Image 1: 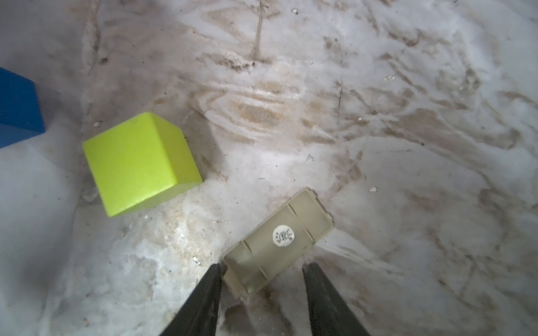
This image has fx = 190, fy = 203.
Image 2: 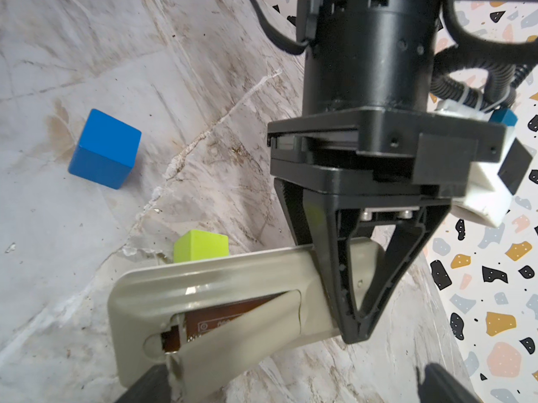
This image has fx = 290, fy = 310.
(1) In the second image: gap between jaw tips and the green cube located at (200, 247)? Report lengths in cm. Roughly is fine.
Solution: 12 centimeters
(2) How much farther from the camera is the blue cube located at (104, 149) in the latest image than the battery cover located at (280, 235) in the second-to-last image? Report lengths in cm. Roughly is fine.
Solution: 7 centimeters
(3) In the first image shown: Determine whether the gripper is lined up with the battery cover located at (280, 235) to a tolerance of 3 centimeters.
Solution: yes
